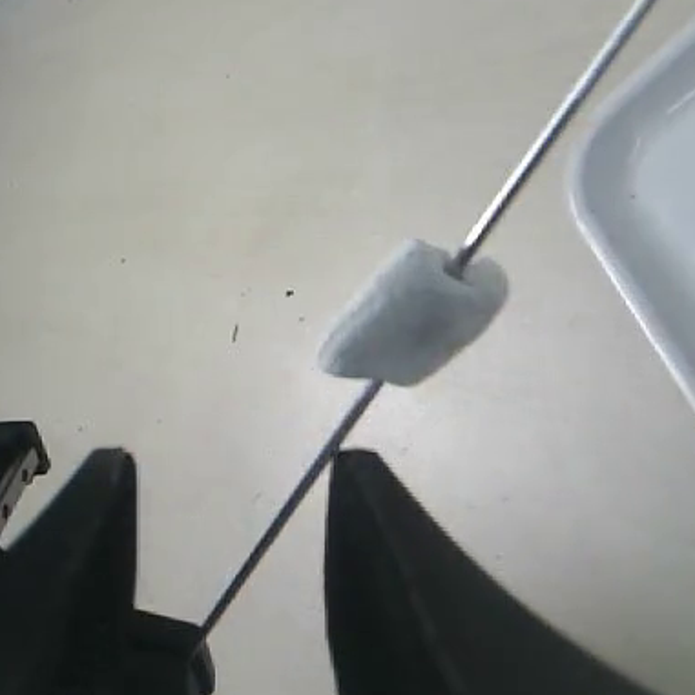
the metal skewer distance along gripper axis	201 mm
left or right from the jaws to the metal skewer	right
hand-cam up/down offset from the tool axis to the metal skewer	38 mm up
